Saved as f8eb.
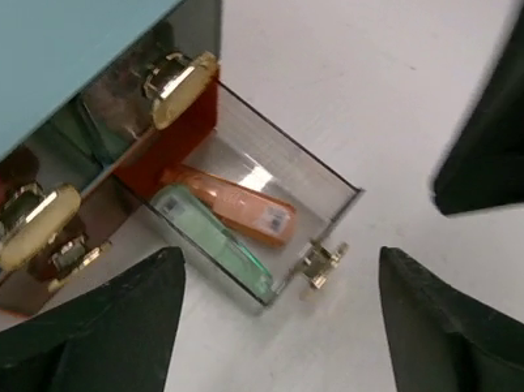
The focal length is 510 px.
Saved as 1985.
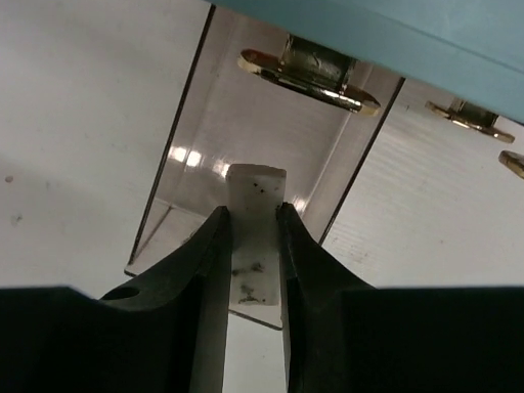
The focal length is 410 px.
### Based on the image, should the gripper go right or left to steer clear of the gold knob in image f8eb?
right

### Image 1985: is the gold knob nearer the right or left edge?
right

